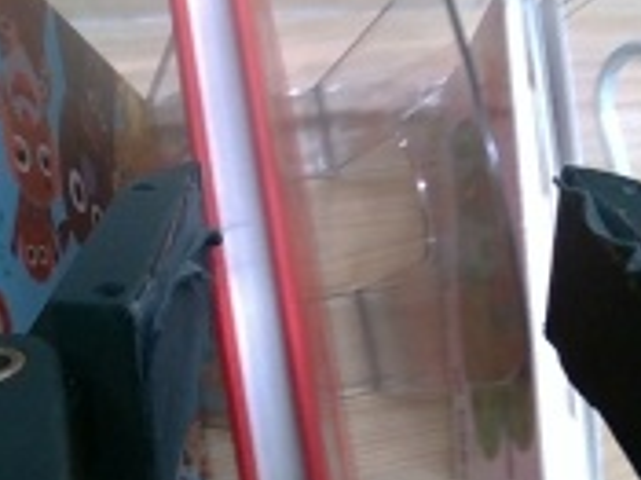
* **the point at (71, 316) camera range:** 7 cm
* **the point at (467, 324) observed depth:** 29 cm
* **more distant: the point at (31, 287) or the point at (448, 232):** The point at (448, 232)
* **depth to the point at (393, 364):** 36 cm
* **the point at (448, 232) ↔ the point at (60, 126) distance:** 17 cm
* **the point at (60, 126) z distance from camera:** 21 cm
